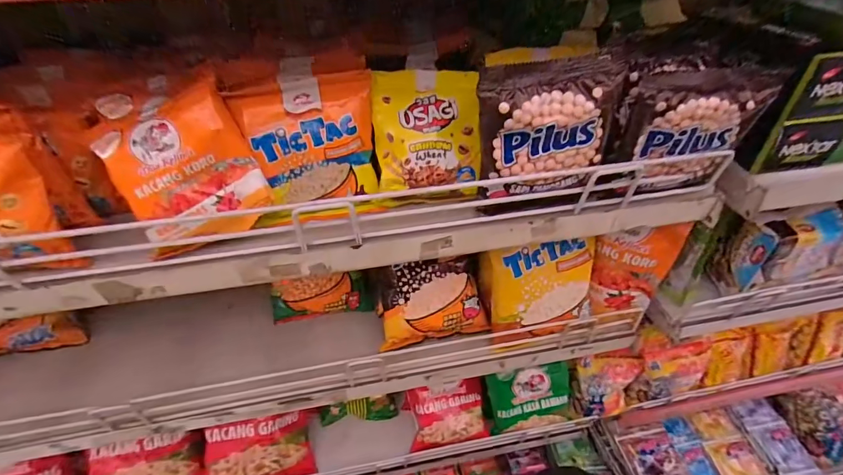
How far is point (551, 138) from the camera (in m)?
0.276
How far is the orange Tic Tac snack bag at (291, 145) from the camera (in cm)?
31.9
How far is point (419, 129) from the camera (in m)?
0.314
